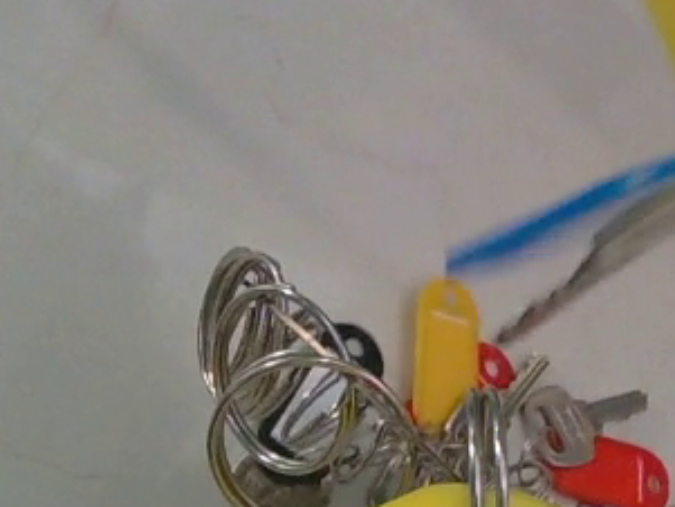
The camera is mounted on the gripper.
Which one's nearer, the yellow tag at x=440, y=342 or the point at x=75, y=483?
The point at x=75, y=483.
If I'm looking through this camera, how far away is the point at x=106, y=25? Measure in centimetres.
25.2 centimetres.
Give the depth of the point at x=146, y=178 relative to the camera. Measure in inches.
9.4 inches.
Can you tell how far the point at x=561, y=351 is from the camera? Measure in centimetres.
27.6 centimetres.
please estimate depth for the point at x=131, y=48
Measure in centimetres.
25.2 centimetres.
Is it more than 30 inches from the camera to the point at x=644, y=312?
No.
